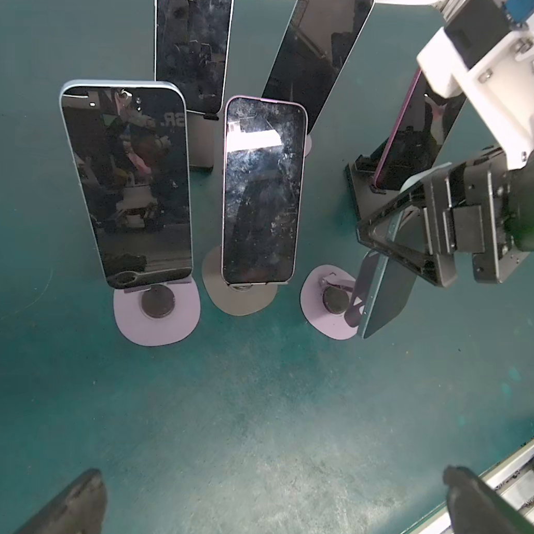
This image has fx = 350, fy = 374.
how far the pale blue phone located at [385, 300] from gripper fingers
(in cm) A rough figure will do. 24
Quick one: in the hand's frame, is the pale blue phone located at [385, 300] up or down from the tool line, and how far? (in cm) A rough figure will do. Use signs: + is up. -6
